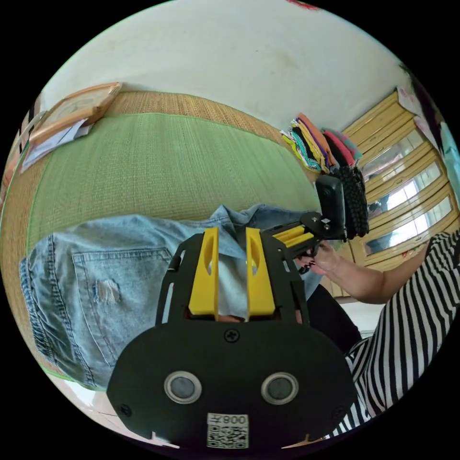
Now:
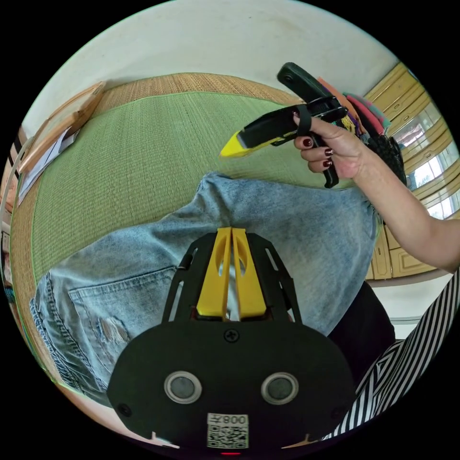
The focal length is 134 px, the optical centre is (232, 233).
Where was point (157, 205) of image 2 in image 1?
[154, 202]
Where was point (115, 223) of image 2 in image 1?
[120, 208]
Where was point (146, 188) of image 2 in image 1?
[147, 188]
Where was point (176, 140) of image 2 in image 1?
[173, 157]
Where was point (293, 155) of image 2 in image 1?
[260, 180]
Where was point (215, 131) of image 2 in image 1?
[202, 155]
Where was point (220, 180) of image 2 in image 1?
moved
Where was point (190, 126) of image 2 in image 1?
[185, 148]
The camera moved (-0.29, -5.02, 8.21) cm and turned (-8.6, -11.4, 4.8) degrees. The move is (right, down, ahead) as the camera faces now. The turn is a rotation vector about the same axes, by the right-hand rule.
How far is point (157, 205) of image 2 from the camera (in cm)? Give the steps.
Match in image 1: (154, 202)
Lens distortion: too large to triangulate
Depth ≈ 18.9 cm
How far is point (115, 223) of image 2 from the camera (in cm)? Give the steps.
Match in image 1: (120, 208)
Lens distortion: too large to triangulate
Depth ≈ 16.1 cm
